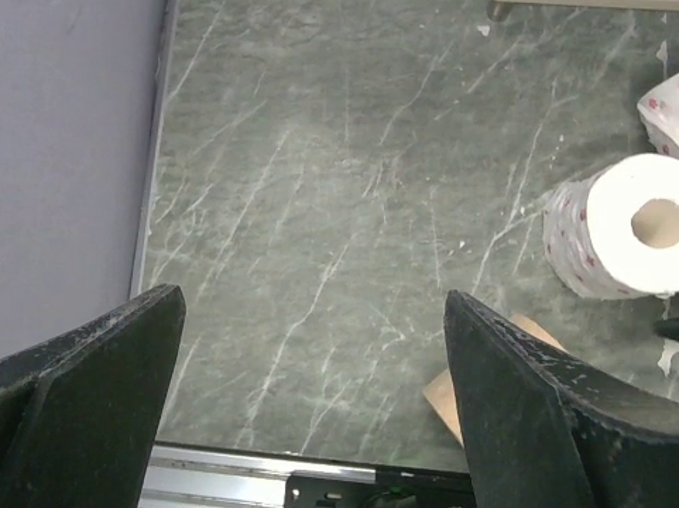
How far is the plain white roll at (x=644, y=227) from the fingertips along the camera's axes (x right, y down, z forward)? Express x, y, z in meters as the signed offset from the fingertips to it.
(0.238, -0.021, 0.274)
